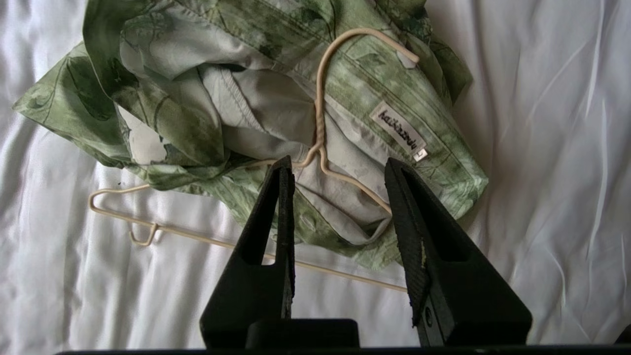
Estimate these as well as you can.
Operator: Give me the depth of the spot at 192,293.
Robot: 32.9 cm.
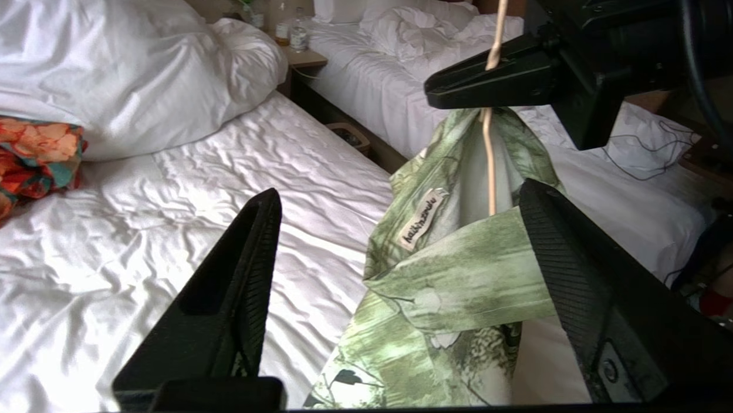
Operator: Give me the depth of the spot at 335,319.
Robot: 59.5 cm.
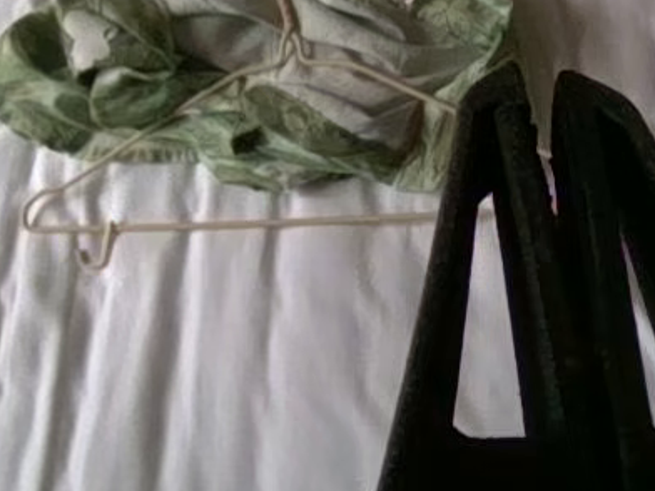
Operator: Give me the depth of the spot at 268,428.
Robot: 69.7 cm.
